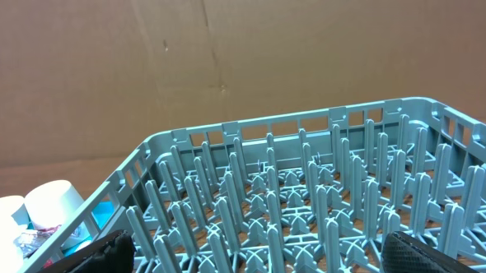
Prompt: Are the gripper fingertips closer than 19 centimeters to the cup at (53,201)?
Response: Nope

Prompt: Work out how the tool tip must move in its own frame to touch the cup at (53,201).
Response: Left: 28.8 centimeters, down: 15.3 centimeters and forward: 23.2 centimeters

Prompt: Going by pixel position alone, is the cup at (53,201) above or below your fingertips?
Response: Above

